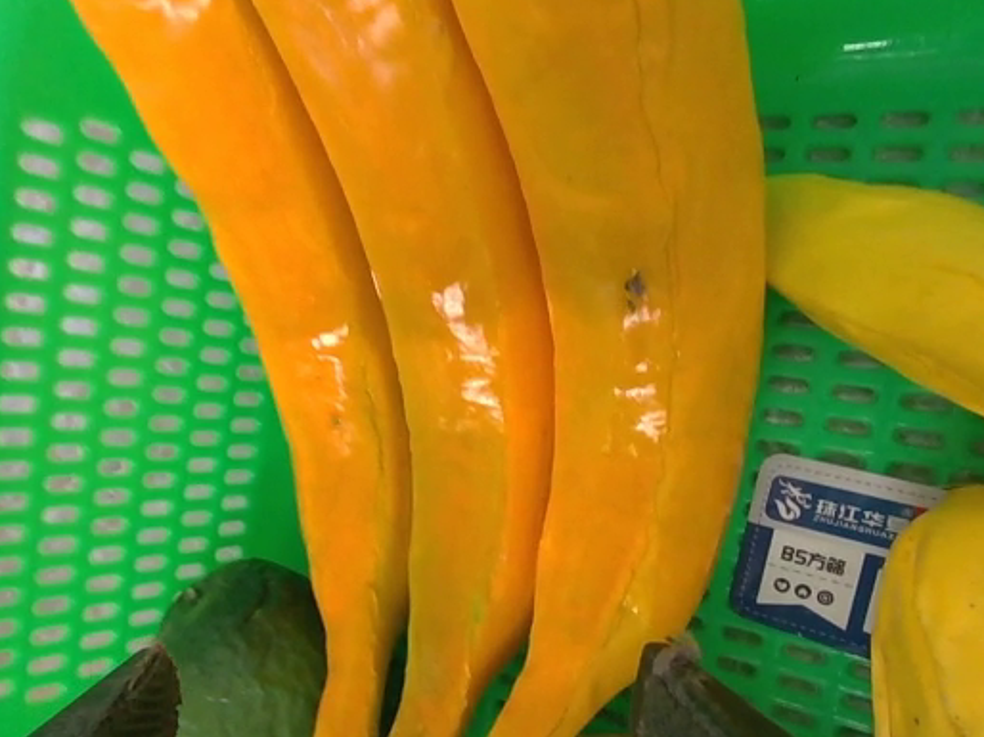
Does the end effector need a leftward or rightward shift to align with the wrinkled yellow fruit seen at (x=931, y=642)?
right

How far do I need to slide sideways to line up with the green basket seen at (x=89, y=454) in millimetres? No need to be exact. Just the number. Count right as positive.
-73

How far is the green basket seen at (x=89, y=454) beyond where the jaws currently end, along the gripper axis in millimetres? No need to be exact. Just the number.
81

